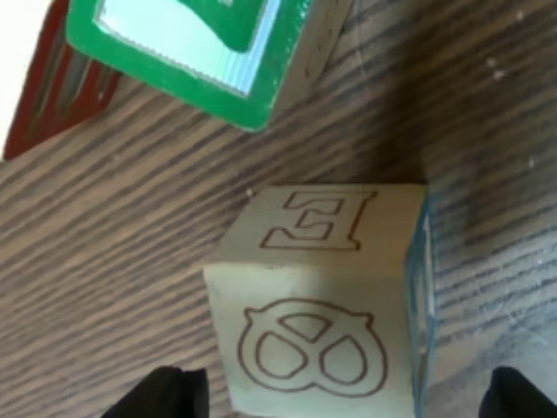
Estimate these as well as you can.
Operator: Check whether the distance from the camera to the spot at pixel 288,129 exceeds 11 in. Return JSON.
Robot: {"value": false}
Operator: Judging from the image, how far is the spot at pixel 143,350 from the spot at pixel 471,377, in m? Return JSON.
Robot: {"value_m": 0.074}
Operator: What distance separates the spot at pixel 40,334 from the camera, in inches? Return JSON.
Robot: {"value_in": 6.3}
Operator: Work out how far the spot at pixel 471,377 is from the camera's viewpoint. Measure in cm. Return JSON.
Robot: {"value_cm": 12.5}
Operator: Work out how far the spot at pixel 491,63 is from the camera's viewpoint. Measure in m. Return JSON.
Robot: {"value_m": 0.097}
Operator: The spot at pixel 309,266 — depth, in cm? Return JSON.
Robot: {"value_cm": 8.9}
